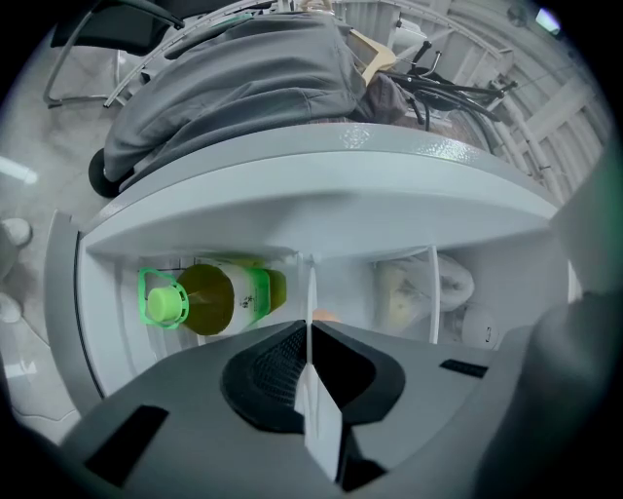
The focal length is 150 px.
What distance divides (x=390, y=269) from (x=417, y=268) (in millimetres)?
77

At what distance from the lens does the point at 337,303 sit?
0.462 m

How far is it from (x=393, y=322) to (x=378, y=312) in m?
0.092

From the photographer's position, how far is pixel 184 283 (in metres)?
0.121

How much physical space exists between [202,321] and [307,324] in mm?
106

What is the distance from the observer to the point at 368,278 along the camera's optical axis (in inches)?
18.23

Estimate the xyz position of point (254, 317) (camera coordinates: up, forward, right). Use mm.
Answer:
(-89, 176, -72)

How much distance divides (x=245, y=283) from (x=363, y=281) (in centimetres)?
39.5

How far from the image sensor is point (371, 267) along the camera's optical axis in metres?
0.464

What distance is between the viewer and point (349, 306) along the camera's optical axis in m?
0.459

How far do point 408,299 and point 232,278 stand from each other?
402mm

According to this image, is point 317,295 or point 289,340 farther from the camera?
point 317,295

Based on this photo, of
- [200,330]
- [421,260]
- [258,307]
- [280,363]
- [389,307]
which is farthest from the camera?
[389,307]

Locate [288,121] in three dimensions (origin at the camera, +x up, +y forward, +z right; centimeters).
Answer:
(21.1, 19.6, -3.4)

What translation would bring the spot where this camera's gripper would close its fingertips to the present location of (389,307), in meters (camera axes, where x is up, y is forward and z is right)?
(-0.104, 0.246, 0.211)

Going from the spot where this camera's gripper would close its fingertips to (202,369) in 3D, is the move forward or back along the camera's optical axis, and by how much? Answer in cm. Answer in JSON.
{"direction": "back", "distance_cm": 6.7}

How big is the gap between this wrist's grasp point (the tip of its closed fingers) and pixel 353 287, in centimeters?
38.7

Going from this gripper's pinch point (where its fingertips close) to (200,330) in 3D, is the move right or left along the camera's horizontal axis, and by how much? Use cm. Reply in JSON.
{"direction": "left", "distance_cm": 11.9}

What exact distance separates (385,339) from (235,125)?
328mm

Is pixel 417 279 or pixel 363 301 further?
pixel 363 301

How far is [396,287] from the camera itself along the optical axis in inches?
13.86

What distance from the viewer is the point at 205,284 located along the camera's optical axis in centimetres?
13.0

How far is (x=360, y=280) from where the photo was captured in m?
0.465

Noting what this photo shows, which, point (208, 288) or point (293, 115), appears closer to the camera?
point (208, 288)

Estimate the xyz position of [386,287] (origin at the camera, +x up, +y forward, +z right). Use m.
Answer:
(-0.108, 0.378, 0.217)

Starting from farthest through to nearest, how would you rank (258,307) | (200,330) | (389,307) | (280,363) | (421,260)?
(389,307), (421,260), (258,307), (200,330), (280,363)

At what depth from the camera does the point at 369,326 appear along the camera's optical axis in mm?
446
